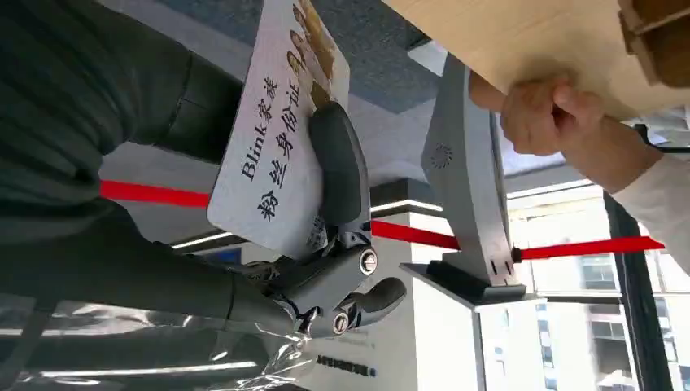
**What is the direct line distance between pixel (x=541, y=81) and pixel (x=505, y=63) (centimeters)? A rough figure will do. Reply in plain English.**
The distance separating pixel (x=541, y=81) and pixel (x=505, y=63) is roughly 6 cm.

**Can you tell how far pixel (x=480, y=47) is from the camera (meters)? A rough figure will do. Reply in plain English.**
The depth of pixel (x=480, y=47) is 0.33 m.

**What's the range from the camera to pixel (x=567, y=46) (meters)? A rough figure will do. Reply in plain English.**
The distance between the lens and pixel (x=567, y=46) is 0.33 m.

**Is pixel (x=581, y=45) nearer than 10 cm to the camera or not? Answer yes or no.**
no

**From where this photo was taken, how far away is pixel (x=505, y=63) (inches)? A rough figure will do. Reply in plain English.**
Along the camera's viewing axis, pixel (x=505, y=63) is 14 in out.

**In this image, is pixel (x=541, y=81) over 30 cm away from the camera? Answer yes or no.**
yes

